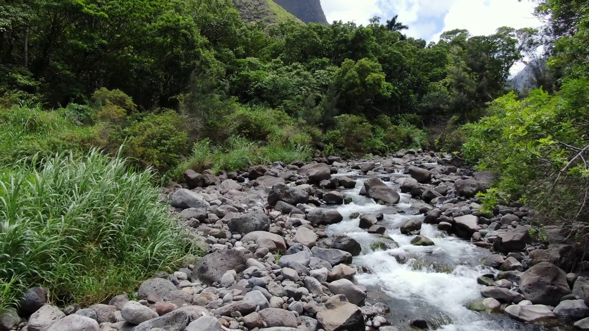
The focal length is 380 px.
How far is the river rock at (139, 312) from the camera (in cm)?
377.7
